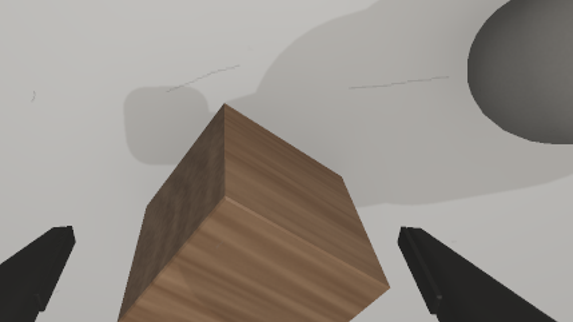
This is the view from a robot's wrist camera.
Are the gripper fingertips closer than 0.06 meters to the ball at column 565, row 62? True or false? False
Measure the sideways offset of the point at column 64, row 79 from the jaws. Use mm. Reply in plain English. I need to move sideways to line up with the point at column 64, row 79, and the move is 52 millimeters left.
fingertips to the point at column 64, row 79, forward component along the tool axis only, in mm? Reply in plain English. The forward offset of the point at column 64, row 79 from the gripper's fingertips along the gripper's pointing direction is 39 millimeters.
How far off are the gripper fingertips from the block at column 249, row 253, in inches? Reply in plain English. Measured from the fingertips, the block at column 249, row 253 is 0.4 inches away.
